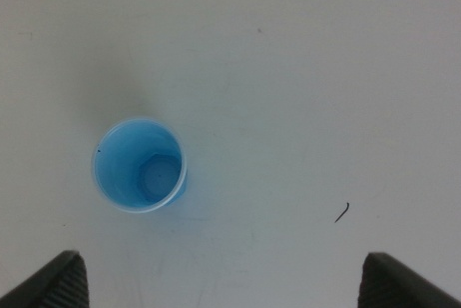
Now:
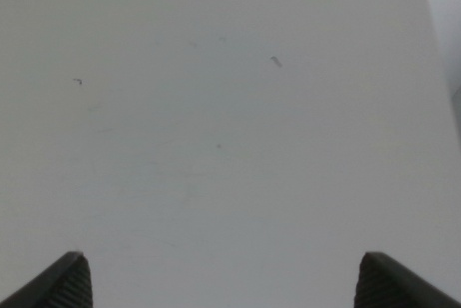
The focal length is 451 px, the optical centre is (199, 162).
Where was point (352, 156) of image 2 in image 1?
[414, 36]
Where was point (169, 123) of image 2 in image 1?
[212, 8]
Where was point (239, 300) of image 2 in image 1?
[288, 189]
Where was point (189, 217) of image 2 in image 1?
[236, 110]
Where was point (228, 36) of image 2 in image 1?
out of view
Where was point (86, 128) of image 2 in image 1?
[126, 19]
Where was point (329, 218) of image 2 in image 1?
[384, 106]
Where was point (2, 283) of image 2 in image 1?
[64, 177]
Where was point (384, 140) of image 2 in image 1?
[452, 16]
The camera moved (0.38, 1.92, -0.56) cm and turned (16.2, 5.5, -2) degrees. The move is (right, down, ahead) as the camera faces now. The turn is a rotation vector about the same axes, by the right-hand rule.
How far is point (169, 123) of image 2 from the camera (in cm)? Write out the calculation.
In image 1: (212, 8)
Lens distortion: small
Corrected for the turn = (212, 8) rotated by (-16.2, -5.5, 2) degrees = (172, 141)
Shift in y = 141 - 123 = 18 px
Pixels from centre = 141 - 162 = -21 px
Depth = (focal length * move down - pixels from centre * move ahead) / shift = (451 * 1.92 - (-21) * (-0.56)) / 18 = (865.92 - 11.76) / 18 = 854.16 / 18 = 47.5 cm
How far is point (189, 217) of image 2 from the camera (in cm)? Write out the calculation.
In image 1: (236, 110)
Lens distortion: small
Corrected for the turn = (236, 110) rotated by (-16.2, -5.5, 2) degrees = (192, 239)
Shift in y = 239 - 217 = 22 px
Pixels from centre = 239 - 162 = 77 px
Depth = (focal length * move down - pixels from centre * move ahead) / shift = (451 * 1.92 - 77 * (-0.56)) / 22 = (865.92 - (-43.12)) / 22 = 909.04 / 22 = 41.3 cm
